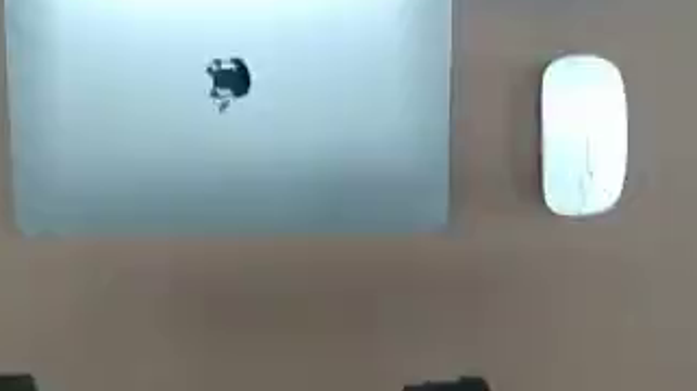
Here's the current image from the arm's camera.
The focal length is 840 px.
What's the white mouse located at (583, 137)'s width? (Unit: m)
0.060 meters
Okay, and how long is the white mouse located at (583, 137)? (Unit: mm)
113 millimeters
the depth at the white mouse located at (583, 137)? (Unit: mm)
579 millimeters
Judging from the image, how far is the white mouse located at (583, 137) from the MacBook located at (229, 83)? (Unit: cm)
24.7 centimeters
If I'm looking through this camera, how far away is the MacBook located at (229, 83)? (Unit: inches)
22.8 inches
